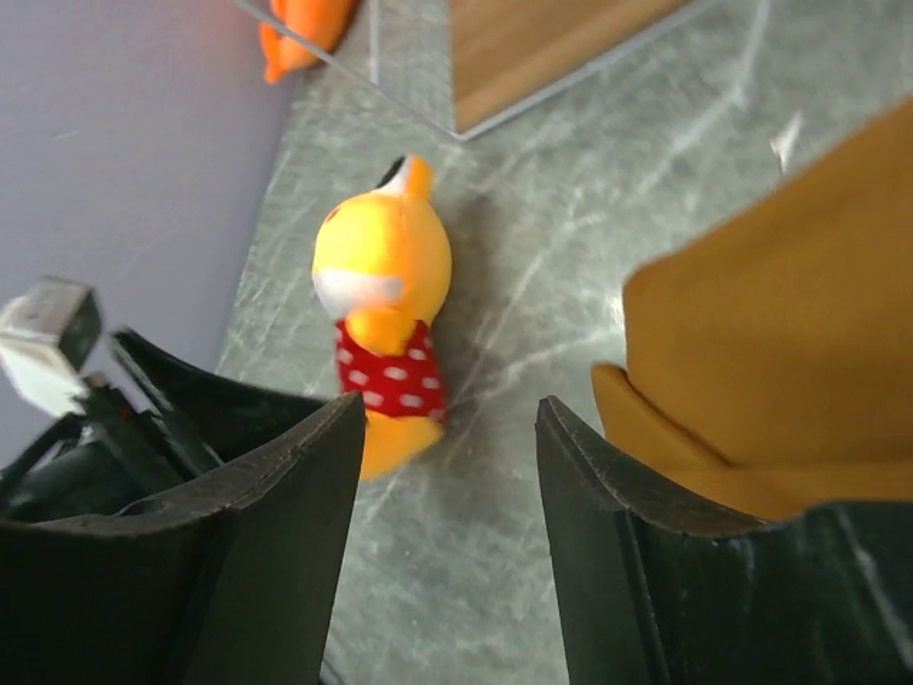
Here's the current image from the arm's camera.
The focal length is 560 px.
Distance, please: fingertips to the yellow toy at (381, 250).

The fingertips are 7.4 in from the yellow toy at (381, 250).

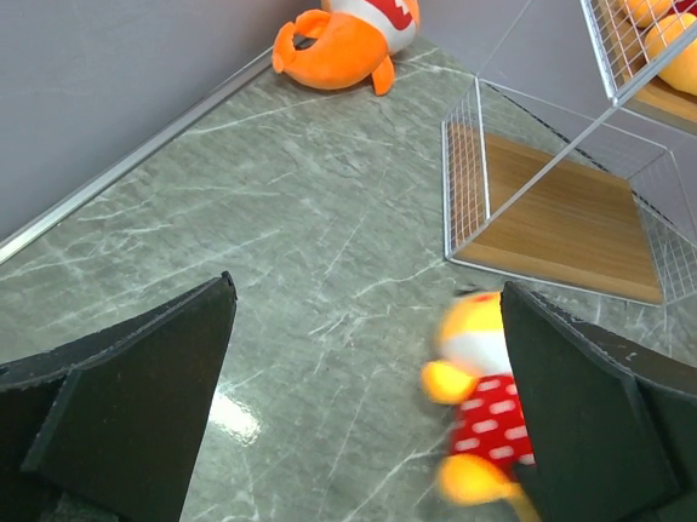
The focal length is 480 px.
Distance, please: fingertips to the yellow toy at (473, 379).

The fingertips are 10.5 in from the yellow toy at (473, 379).

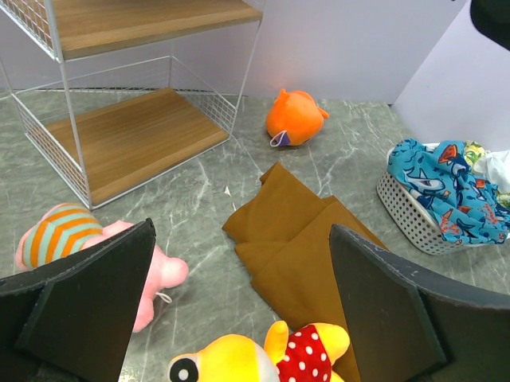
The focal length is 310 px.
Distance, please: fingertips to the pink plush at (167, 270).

The fingertips are 9.8 in from the pink plush at (167, 270).

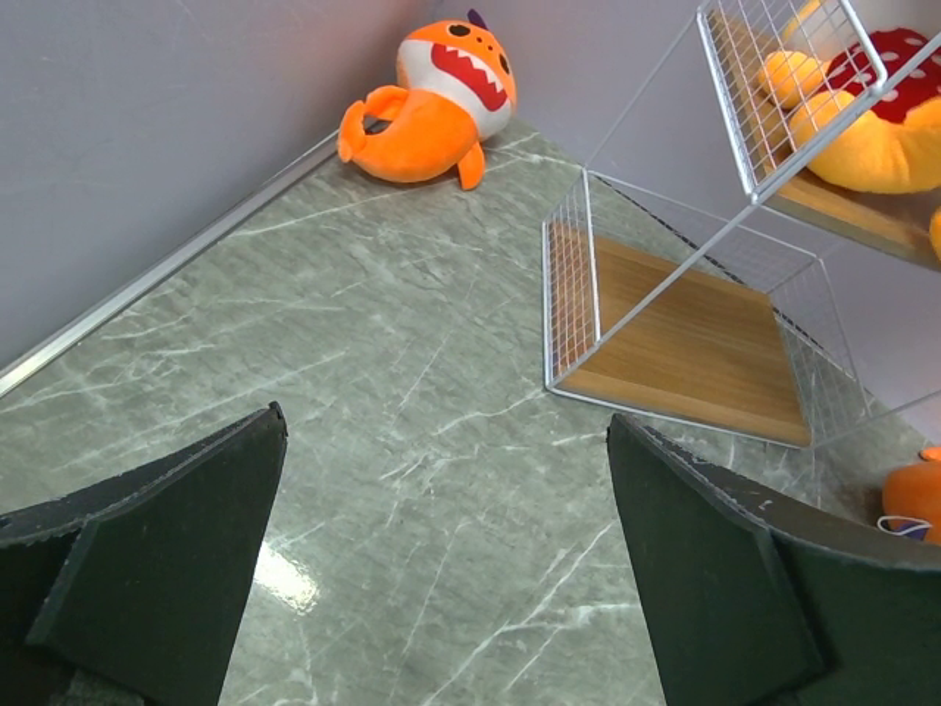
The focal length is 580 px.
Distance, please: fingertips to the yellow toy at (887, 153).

The fingertips are 11.9 in from the yellow toy at (887, 153).

